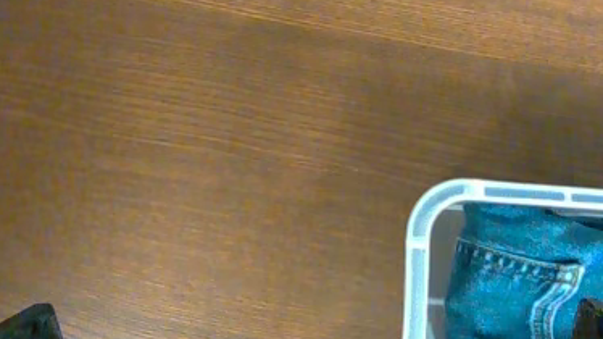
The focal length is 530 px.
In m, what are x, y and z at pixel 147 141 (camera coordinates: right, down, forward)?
(-0.116, -0.022, 0.401)

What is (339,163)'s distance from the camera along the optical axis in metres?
0.39

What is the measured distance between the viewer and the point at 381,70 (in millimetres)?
391

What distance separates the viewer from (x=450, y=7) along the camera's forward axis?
1.276ft

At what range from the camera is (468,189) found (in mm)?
253

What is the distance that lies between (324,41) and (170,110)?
0.13 meters

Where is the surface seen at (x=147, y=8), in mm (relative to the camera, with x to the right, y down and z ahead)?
(-119, -125, 404)

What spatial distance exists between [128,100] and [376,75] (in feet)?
0.62

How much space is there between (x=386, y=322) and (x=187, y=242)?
0.16m

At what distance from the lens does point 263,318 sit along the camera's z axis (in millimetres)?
392

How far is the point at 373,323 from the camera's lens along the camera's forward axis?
1.269 ft

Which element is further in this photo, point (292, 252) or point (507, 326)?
point (292, 252)

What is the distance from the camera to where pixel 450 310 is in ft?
0.95

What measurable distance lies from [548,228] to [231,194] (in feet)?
0.73

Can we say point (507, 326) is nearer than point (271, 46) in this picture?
Yes

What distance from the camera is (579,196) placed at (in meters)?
0.25

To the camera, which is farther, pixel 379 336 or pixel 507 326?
pixel 379 336

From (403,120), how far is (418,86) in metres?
0.03

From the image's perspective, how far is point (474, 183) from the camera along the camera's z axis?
0.25m

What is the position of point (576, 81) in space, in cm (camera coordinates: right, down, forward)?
(20.7, -6.6, 38.1)

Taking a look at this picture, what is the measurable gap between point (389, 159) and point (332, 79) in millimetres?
73
